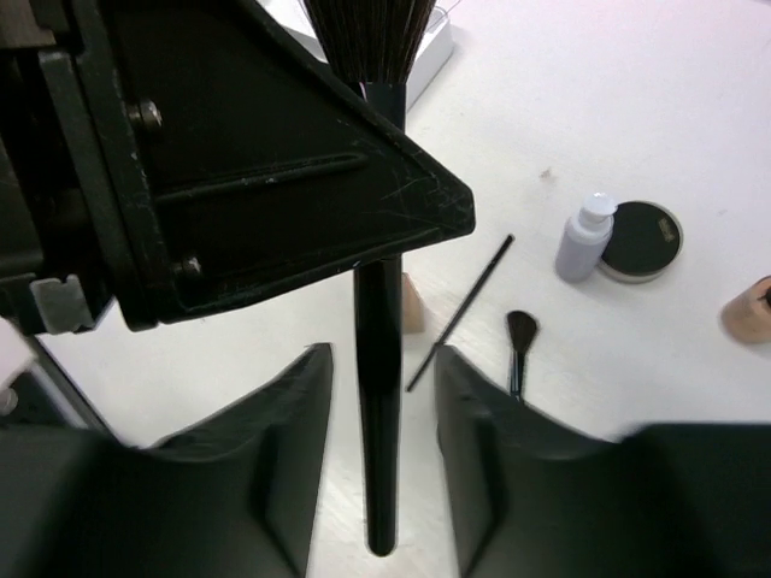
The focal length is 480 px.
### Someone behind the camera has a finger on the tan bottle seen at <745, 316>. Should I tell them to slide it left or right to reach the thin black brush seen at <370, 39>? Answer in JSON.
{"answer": "left"}

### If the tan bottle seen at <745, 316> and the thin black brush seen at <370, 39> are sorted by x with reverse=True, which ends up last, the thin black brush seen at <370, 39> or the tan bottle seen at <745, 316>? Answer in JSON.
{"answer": "the thin black brush"}

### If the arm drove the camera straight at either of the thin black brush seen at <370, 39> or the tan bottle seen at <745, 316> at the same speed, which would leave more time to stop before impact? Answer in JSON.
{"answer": "the tan bottle"}

